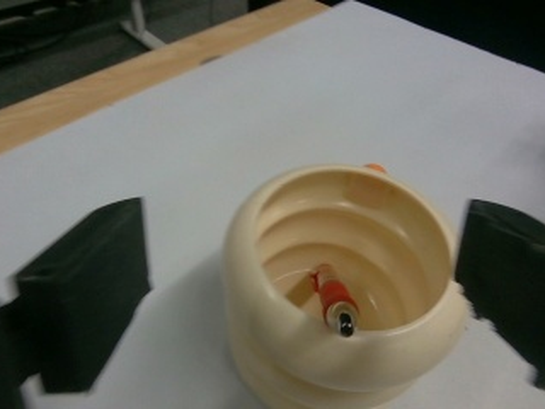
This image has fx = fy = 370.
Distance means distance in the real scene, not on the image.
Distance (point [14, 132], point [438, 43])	0.503 m
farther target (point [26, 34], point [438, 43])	point [26, 34]
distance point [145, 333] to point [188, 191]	0.114 m
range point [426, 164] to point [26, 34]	1.978 m
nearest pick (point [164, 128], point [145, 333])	point [145, 333]
